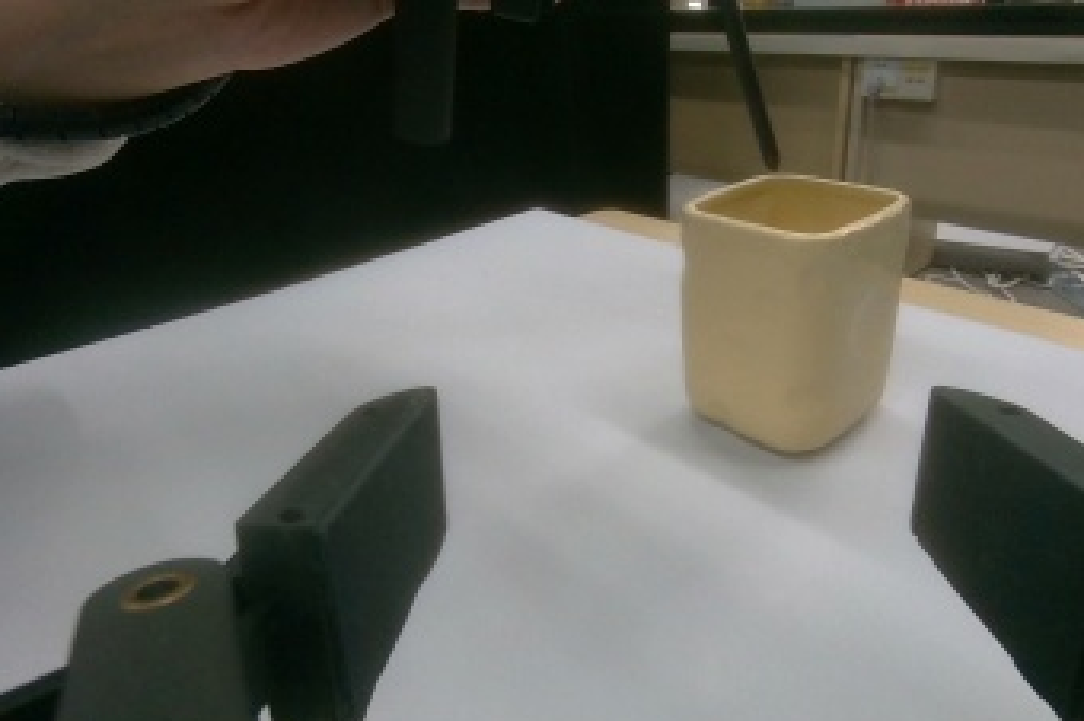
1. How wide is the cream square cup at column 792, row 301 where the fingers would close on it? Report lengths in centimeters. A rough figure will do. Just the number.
10
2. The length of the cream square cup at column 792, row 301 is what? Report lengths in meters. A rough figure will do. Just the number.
0.14
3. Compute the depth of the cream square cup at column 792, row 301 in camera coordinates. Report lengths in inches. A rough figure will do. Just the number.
11
